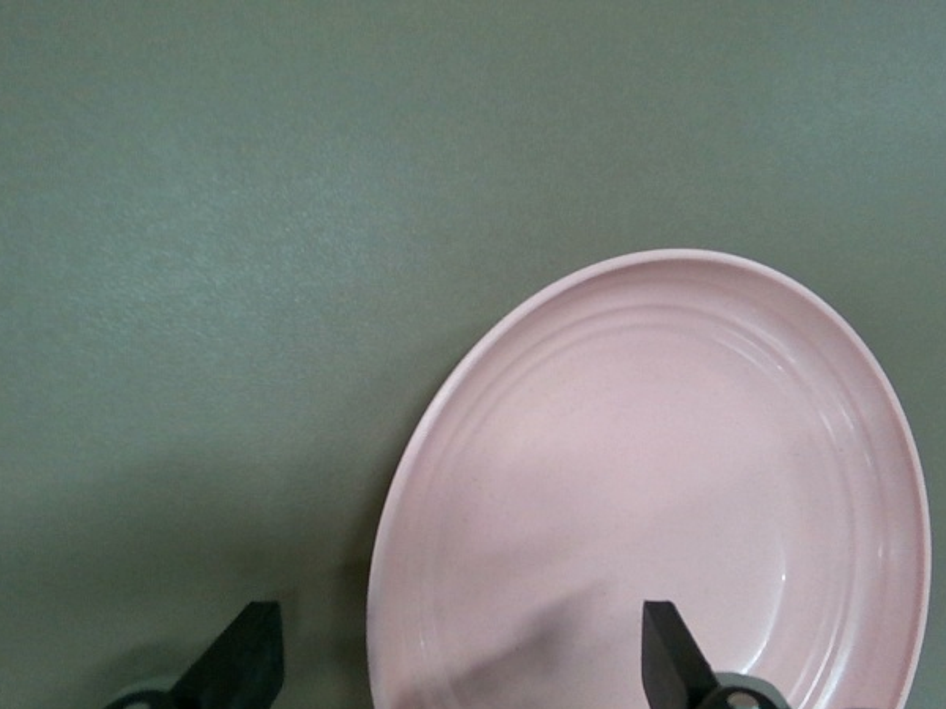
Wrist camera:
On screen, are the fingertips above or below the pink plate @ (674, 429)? below
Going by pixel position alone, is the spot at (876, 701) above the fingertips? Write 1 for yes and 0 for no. 0
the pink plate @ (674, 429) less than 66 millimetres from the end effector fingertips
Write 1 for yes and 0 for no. 0
